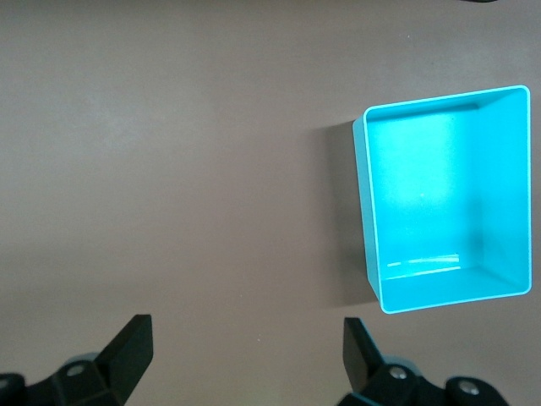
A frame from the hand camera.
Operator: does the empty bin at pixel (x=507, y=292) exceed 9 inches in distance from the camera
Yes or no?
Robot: yes
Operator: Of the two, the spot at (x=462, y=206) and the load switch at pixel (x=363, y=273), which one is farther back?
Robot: not in this picture
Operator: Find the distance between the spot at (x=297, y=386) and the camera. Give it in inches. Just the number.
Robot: 26.2
